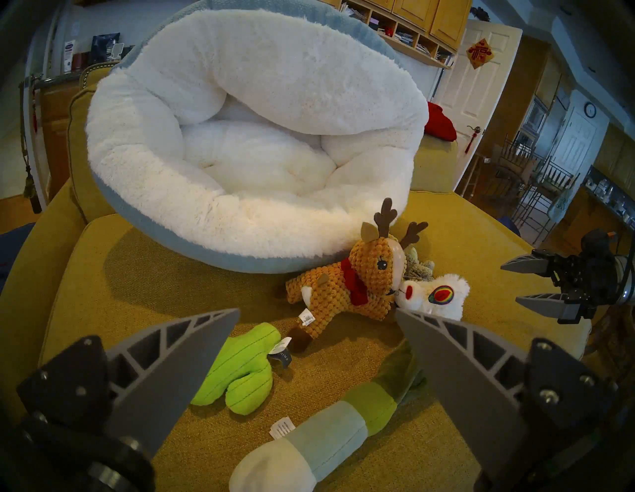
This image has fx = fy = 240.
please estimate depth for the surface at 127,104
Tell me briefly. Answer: 9.7 inches or so.
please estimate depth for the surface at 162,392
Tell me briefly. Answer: 2.5 inches or so.
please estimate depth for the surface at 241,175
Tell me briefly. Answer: 15.7 inches or so.
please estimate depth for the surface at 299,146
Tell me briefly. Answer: 18.1 inches or so.
